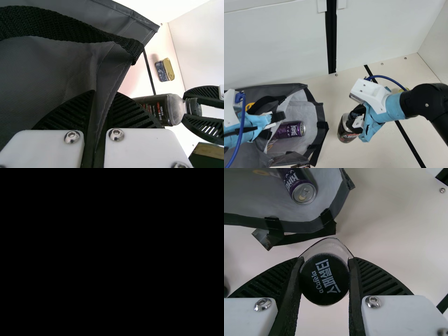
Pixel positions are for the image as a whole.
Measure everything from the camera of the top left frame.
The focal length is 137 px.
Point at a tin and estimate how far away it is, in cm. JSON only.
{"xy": [165, 70], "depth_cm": 55.0}
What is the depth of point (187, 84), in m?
0.722
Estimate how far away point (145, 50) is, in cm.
55.6
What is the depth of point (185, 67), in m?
0.715
